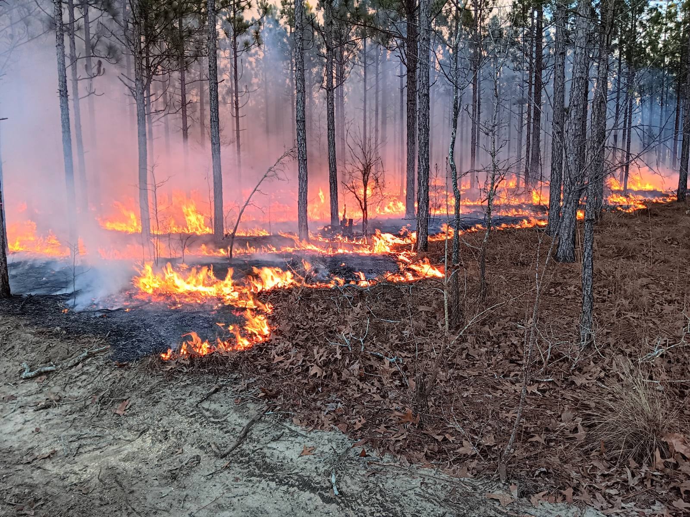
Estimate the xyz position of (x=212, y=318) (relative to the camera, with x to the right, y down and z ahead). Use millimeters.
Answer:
(-2373, 1069, 7156)

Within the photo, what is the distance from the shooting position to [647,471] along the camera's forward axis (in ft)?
11.0

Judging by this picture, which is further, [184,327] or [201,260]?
[201,260]

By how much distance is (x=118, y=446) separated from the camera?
4426 mm

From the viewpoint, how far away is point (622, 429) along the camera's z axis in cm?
367

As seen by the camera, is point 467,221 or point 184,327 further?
point 467,221

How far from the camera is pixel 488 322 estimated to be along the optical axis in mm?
6508

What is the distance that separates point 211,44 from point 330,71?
5.66 metres

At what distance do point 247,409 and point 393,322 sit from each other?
274 centimetres

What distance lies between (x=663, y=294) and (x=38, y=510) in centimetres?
938

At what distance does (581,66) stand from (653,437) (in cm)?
528

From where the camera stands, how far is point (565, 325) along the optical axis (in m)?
6.27

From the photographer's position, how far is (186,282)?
8750 mm

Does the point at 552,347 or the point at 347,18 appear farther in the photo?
the point at 347,18

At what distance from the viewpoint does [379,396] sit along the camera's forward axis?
4977mm

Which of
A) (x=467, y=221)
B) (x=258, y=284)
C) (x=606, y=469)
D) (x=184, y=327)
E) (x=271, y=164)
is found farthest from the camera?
(x=271, y=164)

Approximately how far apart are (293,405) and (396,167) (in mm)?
45506

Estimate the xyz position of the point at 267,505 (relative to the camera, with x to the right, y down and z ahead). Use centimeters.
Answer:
(-67, 214, 346)

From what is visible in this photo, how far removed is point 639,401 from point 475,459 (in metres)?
1.66

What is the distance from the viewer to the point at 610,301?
7082mm

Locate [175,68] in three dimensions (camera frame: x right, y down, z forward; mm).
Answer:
(-9382, -10526, 22109)

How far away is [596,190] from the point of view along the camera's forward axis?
6.30 meters

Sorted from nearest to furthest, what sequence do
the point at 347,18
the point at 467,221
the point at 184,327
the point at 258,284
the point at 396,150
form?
the point at 184,327
the point at 258,284
the point at 467,221
the point at 347,18
the point at 396,150
